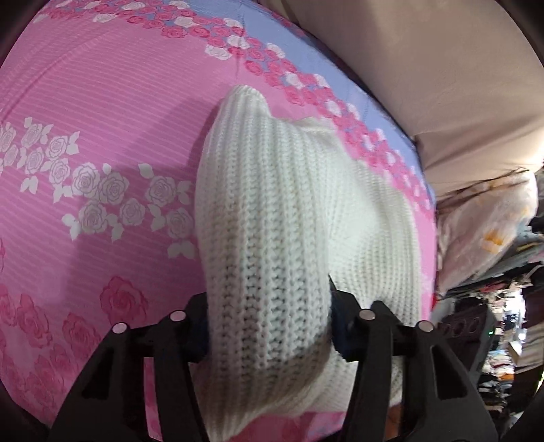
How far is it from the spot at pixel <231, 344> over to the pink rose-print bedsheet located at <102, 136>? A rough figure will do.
~17 centimetres

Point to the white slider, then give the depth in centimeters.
Not in this picture

